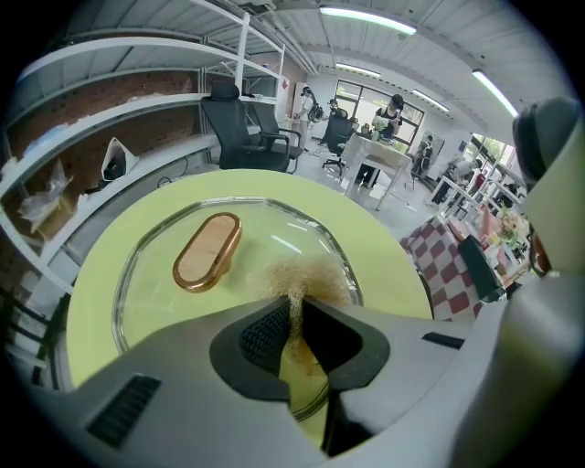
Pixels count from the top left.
Question: in the picture how much farther away point x=192, y=138 is than point x=281, y=273
Report lengths in m. Return JSON.
Answer: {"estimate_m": 1.09}

Question: Can you see whether point x=321, y=268 or point x=332, y=152 is farther from the camera? Return JSON.
Answer: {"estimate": "point x=332, y=152"}

Question: Which is further off, point x=408, y=175 or point x=205, y=296? Return JSON.
Answer: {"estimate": "point x=408, y=175"}

